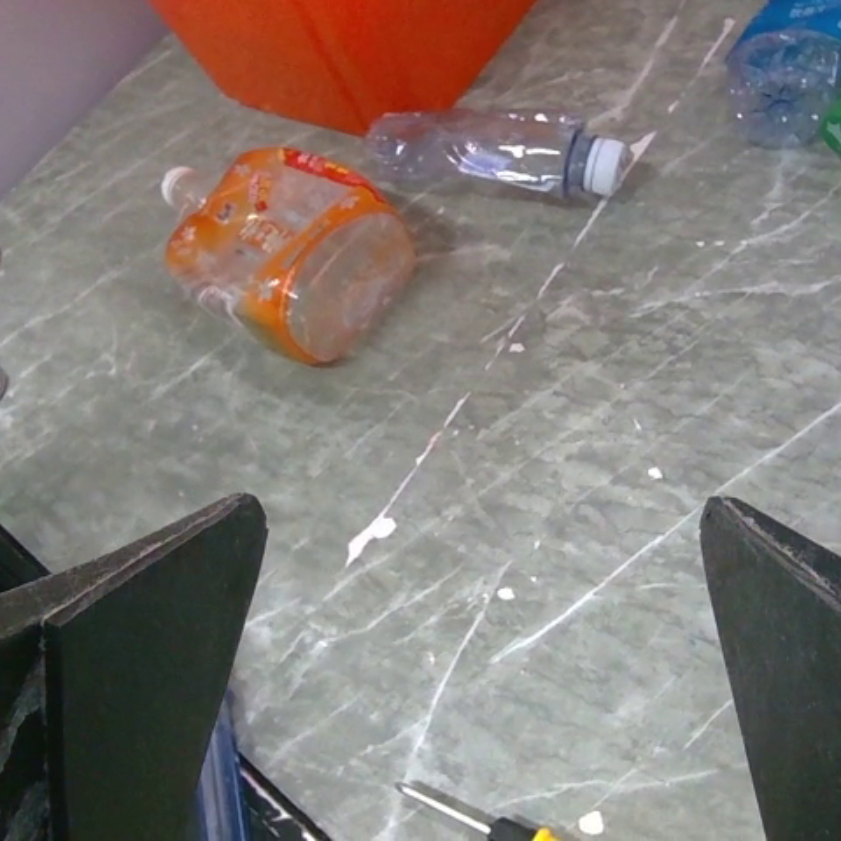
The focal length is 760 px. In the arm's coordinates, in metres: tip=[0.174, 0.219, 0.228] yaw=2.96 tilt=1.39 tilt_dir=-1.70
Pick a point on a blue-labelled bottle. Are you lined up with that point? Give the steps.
Blue-labelled bottle: pixel (799, 48)
Spot straight below the gripper: (639, 696)
Offset right in the image ≈ 0.124 m
Offset up in the image ≈ 0.341 m
Image right, in the arm's axes = (cos(yaw), sin(yaw)) = (cos(2.96), sin(2.96)) = (-0.984, 0.181)
Image up, in the arm's axes = (-sin(yaw), cos(yaw)) = (-0.181, -0.984)
Move = offset right * image right + offset up * image up = 0.124 * (-0.984, 0.181) + 0.341 * (-0.181, -0.984) = (-0.184, -0.313) m
Target = tip + move = (0.174, 0.219) + (-0.184, -0.313) = (-0.010, -0.094) m
Length of the move = sqrt((-0.184)^2 + (-0.313)^2) = 0.363 m
Lined up (within 0.02 m)? 0.363 >= 0.02, so no
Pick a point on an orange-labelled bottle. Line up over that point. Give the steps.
Orange-labelled bottle: pixel (288, 244)
Spot straight below the gripper: (639, 696)
Offset right in the image ≈ -0.173 m
Offset up in the image ≈ 0.244 m
Image right, in the arm's axes = (cos(yaw), sin(yaw)) = (cos(2.96), sin(2.96)) = (-0.984, 0.181)
Image up, in the arm's axes = (-sin(yaw), cos(yaw)) = (-0.181, -0.984)
Move = offset right * image right + offset up * image up = -0.173 * (-0.984, 0.181) + 0.244 * (-0.181, -0.984) = (0.126, -0.271) m
Target = tip + move = (0.174, 0.219) + (0.126, -0.271) = (0.300, -0.052) m
Length of the move = sqrt(0.126^2 + (-0.271)^2) = 0.299 m
Lined up before the move (within 0.02 m)? 0.299 >= 0.02, so no
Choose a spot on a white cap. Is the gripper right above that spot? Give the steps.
White cap: pixel (608, 162)
Spot straight below the gripper: (639, 696)
Offset right in the image ≈ 0.010 m (measured in the arm's xy plane; from this camera angle, the point appears left of the landing spot)
Offset up in the image ≈ 0.290 m
Image right, in the arm's axes = (cos(yaw), sin(yaw)) = (cos(2.96), sin(2.96)) = (-0.984, 0.181)
Image up, in the arm's axes = (-sin(yaw), cos(yaw)) = (-0.181, -0.984)
Move = offset right * image right + offset up * image up = 0.010 * (-0.984, 0.181) + 0.290 * (-0.181, -0.984) = (-0.062, -0.284) m
Target = tip + move = (0.174, 0.219) + (-0.062, -0.284) = (0.112, -0.065) m
Length of the move = sqrt((-0.062)^2 + (-0.284)^2) = 0.291 m
Lined up (within 0.02 m)? 0.291 >= 0.02, so no
